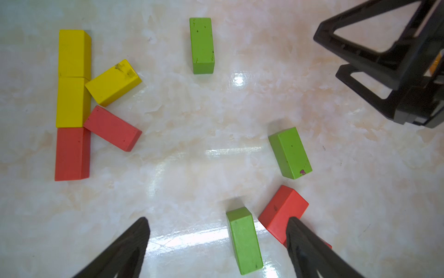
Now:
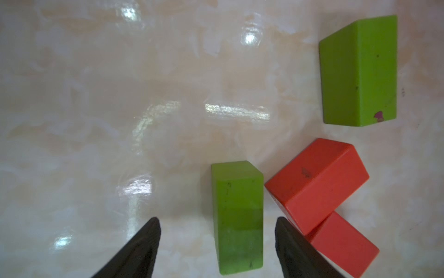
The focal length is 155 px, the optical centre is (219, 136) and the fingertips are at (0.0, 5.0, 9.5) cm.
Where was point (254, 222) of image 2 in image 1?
[253, 241]
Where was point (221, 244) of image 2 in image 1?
[238, 256]
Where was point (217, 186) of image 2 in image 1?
[230, 224]
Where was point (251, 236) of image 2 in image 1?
[252, 249]
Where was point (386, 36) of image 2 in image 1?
[293, 136]
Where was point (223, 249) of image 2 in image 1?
[239, 259]
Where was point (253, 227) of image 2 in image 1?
[252, 243]
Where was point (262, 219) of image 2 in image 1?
[257, 238]
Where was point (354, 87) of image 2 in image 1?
[286, 161]
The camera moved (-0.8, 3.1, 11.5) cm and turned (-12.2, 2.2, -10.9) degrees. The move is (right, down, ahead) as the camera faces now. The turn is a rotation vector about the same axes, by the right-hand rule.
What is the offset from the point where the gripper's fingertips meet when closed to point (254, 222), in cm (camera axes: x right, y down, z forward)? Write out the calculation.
In image 1: (253, 241)
Lens distortion: small
With the camera's turn undone = (253, 241) rotated by (12.2, -2.2, 10.9) degrees = (228, 201)
Disparity in x = 228 - 254 = -26 px
Pixels from centre = 228 - 219 = 9 px
Depth = (focal length · move right - pixels from centre · move ahead) / disparity = (155 · (-0.8) - 9 · 11.5) / (-26) = (-124 - 103.5) / (-26) = -227.5 / (-26) = 8.8 cm
Right of the camera ≈ 2.0 cm
Down from the camera ≈ 4.6 cm
From the fingertips = (right, down, depth) - fingertips = (2.0, 4.6, 8.8) - (0.0, 5.0, 9.5) = (2.0, -0.4, -0.7) cm
Between the fingers? maybe
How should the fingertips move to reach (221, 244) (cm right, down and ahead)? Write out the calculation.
In image 1: (238, 256)
Lens distortion: small, but non-square pixels can throw off triangulation
Depth ≈ 9.1 cm
Right of the camera ≈ 0.1 cm
Down from the camera ≈ 5.9 cm
From the fingertips = (right, down, depth) - fingertips = (0.1, 5.9, 9.1) - (0.0, 5.0, 9.5) = (0.1, 0.9, -0.4) cm
Between the fingers? yes
